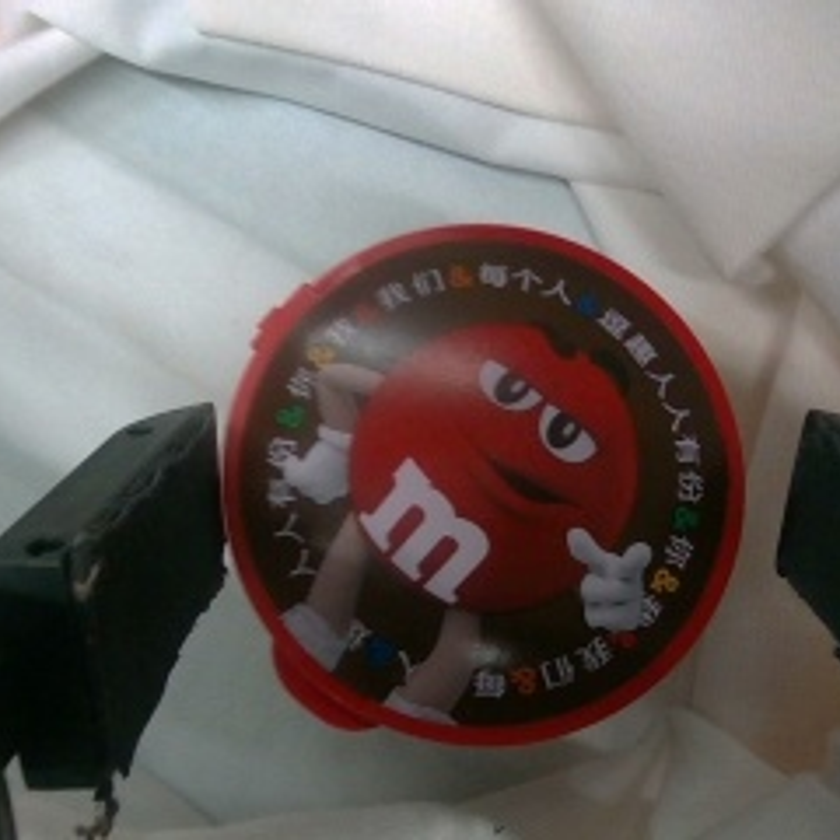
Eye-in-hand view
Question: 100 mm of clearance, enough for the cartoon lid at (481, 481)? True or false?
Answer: true

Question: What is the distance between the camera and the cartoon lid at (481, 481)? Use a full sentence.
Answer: The camera sees the cartoon lid at (481, 481) at a depth of 0.086 m.

